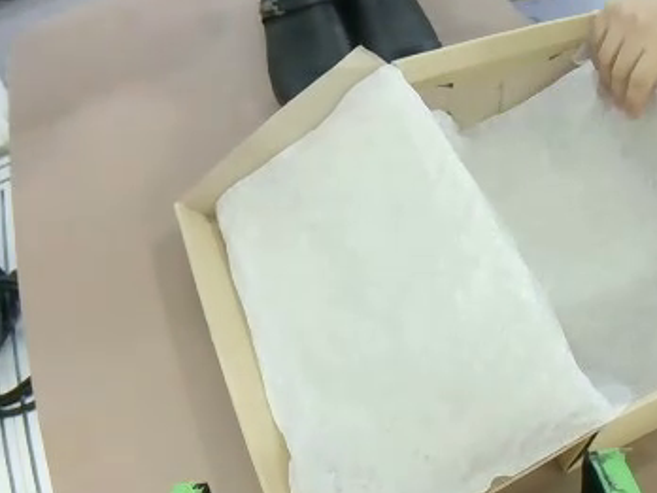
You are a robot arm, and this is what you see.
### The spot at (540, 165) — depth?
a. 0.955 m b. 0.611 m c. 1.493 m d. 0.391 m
b

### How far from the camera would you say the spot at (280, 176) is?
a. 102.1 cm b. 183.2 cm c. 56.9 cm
c

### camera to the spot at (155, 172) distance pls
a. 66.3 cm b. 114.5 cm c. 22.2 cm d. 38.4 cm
a

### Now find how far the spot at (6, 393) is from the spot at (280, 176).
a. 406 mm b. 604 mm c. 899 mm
a

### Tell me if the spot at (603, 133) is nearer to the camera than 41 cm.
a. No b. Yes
a

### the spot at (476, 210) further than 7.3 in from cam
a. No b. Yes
b

